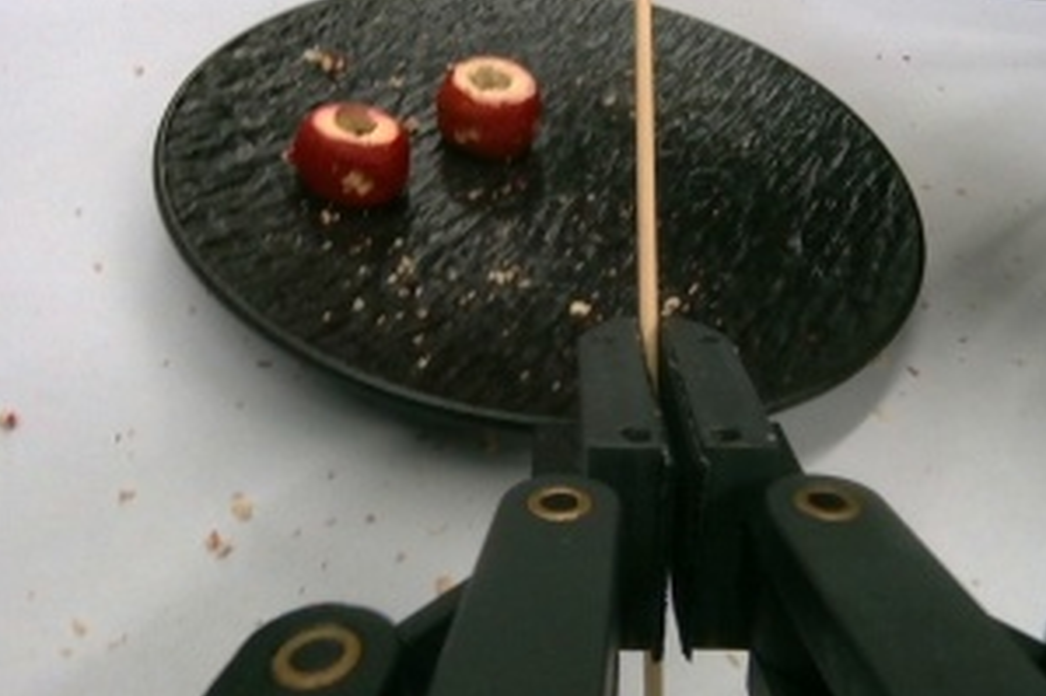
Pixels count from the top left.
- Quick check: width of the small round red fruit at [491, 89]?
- About 2.9 centimetres
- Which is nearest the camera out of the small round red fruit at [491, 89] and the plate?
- The plate
